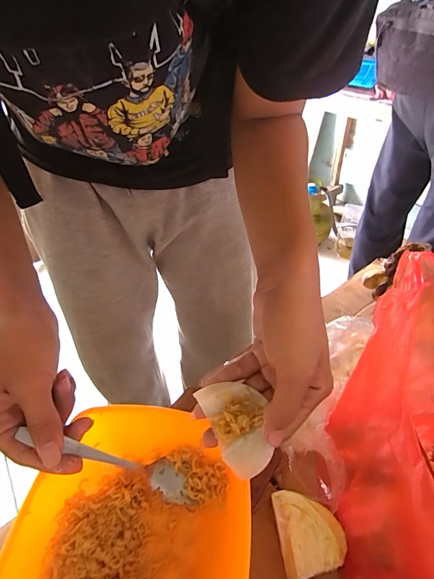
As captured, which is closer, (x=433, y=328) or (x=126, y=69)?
(x=126, y=69)

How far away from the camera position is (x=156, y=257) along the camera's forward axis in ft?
1.91

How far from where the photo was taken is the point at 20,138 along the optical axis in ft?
1.43

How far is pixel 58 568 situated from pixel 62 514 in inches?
1.48

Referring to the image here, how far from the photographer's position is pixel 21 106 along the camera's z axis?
0.25 m

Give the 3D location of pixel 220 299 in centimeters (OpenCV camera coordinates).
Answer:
(0.6, 1.7, 58.6)

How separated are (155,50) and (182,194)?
25.6 centimetres

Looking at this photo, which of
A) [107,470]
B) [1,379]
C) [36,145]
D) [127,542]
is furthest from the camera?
[36,145]

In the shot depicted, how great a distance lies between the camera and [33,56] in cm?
20.1

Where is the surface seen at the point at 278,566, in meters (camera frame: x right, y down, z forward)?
(0.055, 0.248, 0.297)

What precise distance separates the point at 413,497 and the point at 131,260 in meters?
0.46

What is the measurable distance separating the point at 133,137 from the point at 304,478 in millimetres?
376

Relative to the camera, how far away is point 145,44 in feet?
0.71

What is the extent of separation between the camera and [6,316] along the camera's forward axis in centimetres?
26.2

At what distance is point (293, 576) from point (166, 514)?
0.385ft

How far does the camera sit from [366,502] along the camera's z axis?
0.960ft

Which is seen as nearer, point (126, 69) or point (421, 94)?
point (126, 69)

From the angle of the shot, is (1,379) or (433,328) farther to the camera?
(433,328)

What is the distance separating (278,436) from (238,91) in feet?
1.13

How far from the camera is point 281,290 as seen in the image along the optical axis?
0.807 feet

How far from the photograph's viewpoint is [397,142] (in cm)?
86.7

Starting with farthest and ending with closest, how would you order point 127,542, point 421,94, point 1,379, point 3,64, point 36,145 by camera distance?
point 421,94 > point 36,145 > point 127,542 > point 1,379 > point 3,64

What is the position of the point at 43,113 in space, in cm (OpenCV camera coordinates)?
(-13.6, -13.8, 25.3)
